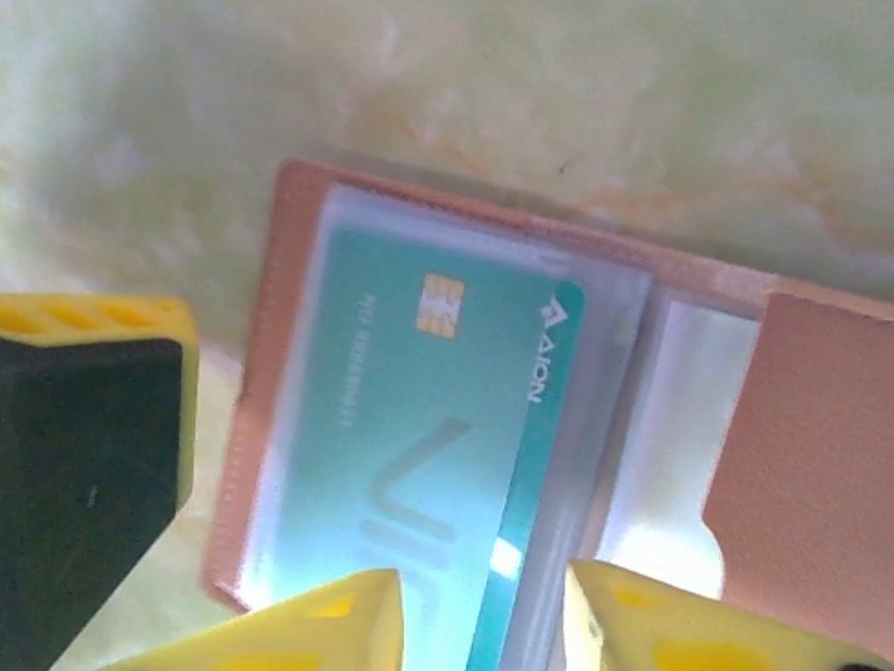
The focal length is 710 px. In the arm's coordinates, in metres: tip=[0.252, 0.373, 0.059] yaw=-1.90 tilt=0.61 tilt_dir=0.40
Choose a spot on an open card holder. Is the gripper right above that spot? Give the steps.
Open card holder: pixel (867, 428)
Where the gripper would land: (576, 519)
Gap right in the picture ~ 0.047 m
Gap up in the picture ~ 0.017 m
Picture right, in the arm's axes = (cos(yaw), sin(yaw)) = (cos(-1.90), sin(-1.90)) = (-0.323, -0.946)
Picture up, in the arm's axes = (-sin(yaw), cos(yaw)) = (0.946, -0.323)
Move = gap right * picture right + gap up * picture up = 0.047 * (-0.323, -0.946) + 0.017 * (0.946, -0.323) = (0.001, -0.050) m
Target = tip + move = (0.252, 0.373) + (0.001, -0.050) = (0.253, 0.323) m
Distance to move = sqrt(0.001**2 + (-0.050)**2) = 0.050 m
Lined up (within 0.02 m)? 0.050 >= 0.02, so no
